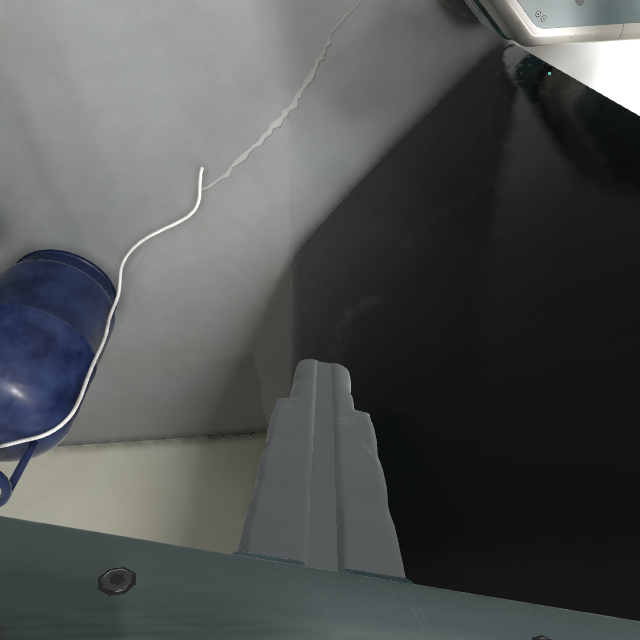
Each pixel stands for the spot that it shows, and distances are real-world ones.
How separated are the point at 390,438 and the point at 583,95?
56.7cm

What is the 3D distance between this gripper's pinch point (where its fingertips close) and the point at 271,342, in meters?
1.297

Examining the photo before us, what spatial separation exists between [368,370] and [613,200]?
1.262 ft

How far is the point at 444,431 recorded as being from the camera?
56.9 centimetres

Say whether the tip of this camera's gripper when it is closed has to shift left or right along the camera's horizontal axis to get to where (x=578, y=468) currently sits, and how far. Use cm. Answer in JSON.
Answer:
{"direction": "right", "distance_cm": 22.8}

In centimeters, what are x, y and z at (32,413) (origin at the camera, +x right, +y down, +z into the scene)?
(-56.5, 18.4, 96.6)

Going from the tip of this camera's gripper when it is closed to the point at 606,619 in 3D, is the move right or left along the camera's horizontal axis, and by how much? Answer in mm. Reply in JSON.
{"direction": "right", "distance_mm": 43}

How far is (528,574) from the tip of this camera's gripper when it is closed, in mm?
335

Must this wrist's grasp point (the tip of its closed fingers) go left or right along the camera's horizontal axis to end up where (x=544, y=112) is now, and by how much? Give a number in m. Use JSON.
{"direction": "right", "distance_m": 0.344}

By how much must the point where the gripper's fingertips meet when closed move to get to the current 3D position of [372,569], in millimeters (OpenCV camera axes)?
(10, 17, -116)

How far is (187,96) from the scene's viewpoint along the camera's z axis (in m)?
1.040

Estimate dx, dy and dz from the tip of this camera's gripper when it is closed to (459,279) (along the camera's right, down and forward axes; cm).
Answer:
(19.6, -8.5, 48.2)

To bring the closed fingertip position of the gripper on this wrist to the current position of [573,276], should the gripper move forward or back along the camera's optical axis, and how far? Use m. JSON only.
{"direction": "forward", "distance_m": 0.339}

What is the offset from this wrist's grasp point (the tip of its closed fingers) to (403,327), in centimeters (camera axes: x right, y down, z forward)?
(12.4, -1.8, 52.4)

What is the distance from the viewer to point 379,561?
9.3 centimetres

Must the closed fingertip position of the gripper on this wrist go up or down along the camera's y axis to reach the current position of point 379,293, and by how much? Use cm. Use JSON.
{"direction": "up", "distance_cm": 7.3}

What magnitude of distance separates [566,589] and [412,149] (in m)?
0.845

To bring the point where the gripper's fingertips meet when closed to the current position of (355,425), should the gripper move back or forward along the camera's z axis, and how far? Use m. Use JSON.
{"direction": "back", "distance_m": 0.058}

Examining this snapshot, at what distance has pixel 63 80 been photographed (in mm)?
1009

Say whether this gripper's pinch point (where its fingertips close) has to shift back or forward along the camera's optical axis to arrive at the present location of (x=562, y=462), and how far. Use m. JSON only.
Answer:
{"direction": "forward", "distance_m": 0.239}
